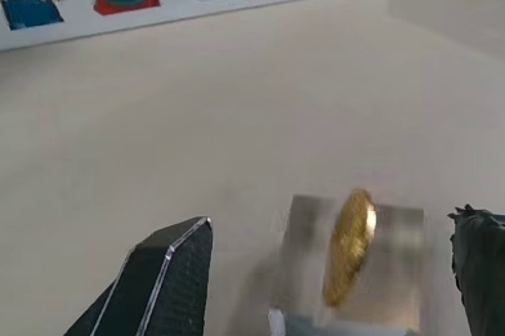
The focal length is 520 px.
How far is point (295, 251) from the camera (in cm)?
11.3
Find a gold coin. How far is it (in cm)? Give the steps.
Location: (354, 232)
Opposite edges: (330, 307), (366, 191)
Size in the image = √((366 - 330)² + (307 - 191)²) = 121 px
True size ≈ 2.4 cm
Depth = focal length · true size / size in the image = 520 · 2.4 / 121 = 10.3 cm
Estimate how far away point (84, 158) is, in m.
0.146
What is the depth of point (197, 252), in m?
0.099
